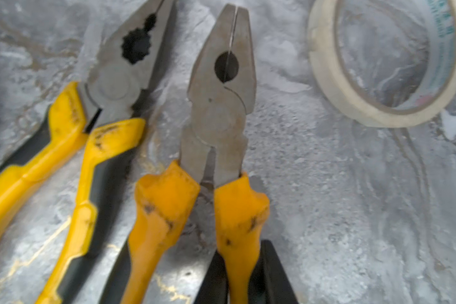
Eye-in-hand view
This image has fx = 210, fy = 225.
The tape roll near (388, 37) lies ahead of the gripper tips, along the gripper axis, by 87 mm.
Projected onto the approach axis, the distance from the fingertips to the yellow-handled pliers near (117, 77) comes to 27 mm.
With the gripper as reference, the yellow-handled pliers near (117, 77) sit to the left.
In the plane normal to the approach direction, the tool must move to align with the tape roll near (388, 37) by 90 mm right and 77 mm up.
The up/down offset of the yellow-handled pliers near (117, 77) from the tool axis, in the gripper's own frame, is 67 mm up.
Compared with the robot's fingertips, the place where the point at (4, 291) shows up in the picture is lower.
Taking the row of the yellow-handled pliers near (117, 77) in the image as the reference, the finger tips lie below it.
